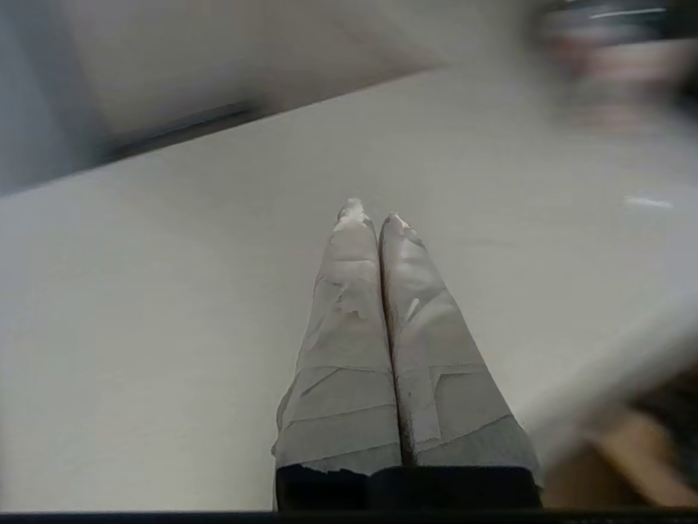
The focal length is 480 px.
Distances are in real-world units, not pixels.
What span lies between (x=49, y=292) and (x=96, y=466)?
0.702ft

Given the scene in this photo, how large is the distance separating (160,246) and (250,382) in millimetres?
217

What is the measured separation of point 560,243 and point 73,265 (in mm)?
625

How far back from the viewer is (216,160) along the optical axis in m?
0.691

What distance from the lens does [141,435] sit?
43.6 centimetres

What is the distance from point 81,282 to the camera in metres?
0.536

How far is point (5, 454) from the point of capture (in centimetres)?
41.3

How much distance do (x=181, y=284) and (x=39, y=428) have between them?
0.647 feet

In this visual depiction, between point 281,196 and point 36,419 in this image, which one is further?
point 281,196

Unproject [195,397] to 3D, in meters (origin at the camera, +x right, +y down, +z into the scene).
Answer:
(-0.151, 0.133, 0.465)

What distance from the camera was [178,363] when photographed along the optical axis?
1.597ft

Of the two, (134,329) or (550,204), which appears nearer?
(134,329)

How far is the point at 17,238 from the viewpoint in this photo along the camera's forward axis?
1.869ft

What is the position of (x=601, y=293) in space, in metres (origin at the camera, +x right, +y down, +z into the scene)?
(0.320, 0.040, 0.612)

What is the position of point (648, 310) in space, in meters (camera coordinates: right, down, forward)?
(0.374, 0.060, 0.603)

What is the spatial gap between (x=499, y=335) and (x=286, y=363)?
0.249m

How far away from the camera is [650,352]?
1.877ft

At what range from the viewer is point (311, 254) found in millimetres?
595

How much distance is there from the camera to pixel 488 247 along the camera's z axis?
64.4cm

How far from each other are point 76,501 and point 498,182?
2.131 feet

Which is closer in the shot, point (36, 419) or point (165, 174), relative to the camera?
point (36, 419)
